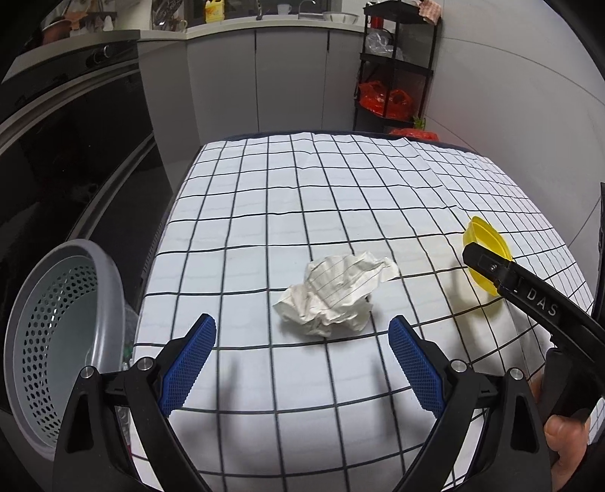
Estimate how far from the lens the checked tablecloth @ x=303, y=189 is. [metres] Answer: 0.272 metres
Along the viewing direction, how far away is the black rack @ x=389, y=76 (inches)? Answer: 35.8 inches
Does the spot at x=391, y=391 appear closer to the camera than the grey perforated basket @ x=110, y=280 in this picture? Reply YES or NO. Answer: YES
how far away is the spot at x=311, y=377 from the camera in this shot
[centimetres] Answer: 14.0 centimetres
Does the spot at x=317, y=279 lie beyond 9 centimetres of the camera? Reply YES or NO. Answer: YES
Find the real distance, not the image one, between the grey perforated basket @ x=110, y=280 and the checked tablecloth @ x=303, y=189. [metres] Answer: 0.234 metres
